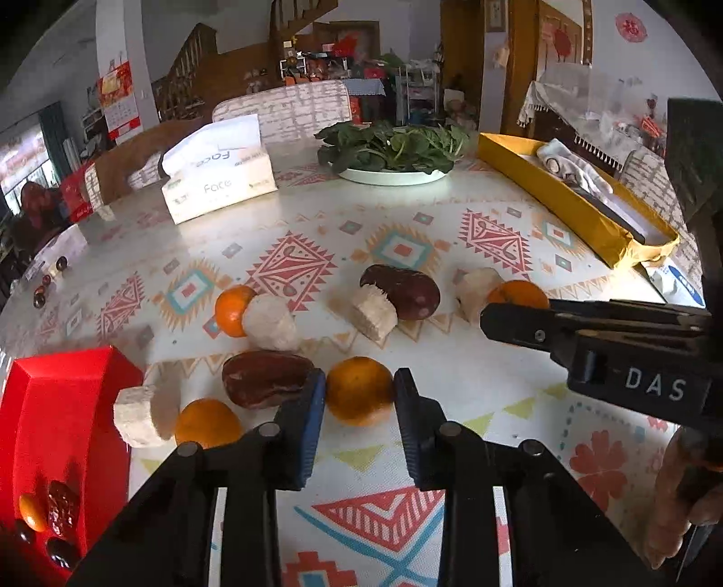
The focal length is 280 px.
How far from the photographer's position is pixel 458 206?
0.274 meters

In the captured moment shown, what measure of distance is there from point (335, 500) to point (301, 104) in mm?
875

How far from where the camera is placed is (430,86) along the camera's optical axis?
2.801 metres

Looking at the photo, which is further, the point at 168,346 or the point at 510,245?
the point at 510,245

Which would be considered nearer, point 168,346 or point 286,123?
point 168,346

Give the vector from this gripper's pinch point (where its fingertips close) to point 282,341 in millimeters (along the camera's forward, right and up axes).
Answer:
(14, -41, 15)

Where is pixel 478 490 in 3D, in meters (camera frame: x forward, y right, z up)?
(0.052, 0.029, -0.045)

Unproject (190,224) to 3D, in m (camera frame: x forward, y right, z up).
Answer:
(0.287, -0.209, 0.099)

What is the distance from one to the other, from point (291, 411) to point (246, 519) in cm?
4.7

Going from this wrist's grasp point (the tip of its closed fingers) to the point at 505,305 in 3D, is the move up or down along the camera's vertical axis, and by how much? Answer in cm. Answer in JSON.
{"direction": "up", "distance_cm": 3.4}

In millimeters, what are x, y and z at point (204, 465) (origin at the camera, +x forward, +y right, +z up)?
(63, -47, -48)

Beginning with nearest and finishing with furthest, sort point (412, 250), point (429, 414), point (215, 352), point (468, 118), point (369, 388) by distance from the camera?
point (429, 414), point (369, 388), point (215, 352), point (412, 250), point (468, 118)

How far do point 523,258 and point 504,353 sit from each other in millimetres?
109

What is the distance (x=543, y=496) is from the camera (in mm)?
46

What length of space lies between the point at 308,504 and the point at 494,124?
10.441ft

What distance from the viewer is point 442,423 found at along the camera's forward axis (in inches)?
3.28

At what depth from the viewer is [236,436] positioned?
11.0 centimetres

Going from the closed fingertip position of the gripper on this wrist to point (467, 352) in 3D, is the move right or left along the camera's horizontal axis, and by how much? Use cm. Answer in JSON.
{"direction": "right", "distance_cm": 6.5}

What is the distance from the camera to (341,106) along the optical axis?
0.681 m

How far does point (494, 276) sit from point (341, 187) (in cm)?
22.6

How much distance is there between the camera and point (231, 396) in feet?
0.397

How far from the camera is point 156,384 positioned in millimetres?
147

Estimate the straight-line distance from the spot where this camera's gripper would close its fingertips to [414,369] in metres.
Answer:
0.038

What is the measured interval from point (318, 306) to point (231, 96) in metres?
3.813

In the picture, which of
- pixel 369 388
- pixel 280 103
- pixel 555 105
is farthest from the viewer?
pixel 555 105

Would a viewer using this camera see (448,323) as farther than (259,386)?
Yes

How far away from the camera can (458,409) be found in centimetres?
13.4
